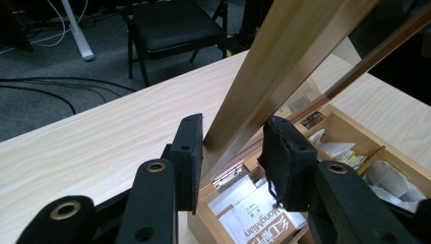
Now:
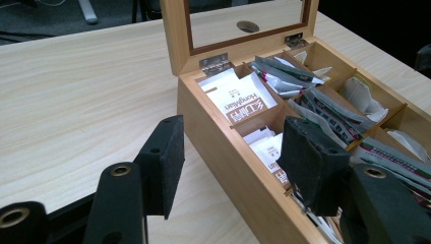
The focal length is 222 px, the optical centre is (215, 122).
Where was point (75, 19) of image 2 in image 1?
[72, 58]
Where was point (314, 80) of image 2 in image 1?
hidden
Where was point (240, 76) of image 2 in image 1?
[255, 179]
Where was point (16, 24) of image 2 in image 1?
[15, 70]
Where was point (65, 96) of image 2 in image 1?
hidden
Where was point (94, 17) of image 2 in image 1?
[90, 54]
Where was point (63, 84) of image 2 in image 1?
[57, 192]
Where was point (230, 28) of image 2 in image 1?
hidden
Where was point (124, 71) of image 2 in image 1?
[124, 162]
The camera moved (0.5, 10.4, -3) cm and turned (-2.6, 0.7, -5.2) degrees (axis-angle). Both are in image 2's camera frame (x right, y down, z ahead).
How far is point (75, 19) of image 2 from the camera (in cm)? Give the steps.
Match in image 1: (72, 58)
Lens distortion: small
Without the rotation = (72, 58) rotated by (2.6, -0.7, 5.2) degrees = (73, 33)
Shift in y = 33 - 19 = 14 px
Pixels from centre = 33 - 122 = -89 px
Depth = (focal length * move down - pixels from centre * move ahead) / shift = (222 * 10.4 - (-89) * (-3)) / 14 = (2308.8 - 267) / 14 = 2041.8 / 14 = 145.8 cm
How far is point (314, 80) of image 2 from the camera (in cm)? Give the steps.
Match in image 1: hidden, so can't triangulate
Depth ≈ 25.3 cm
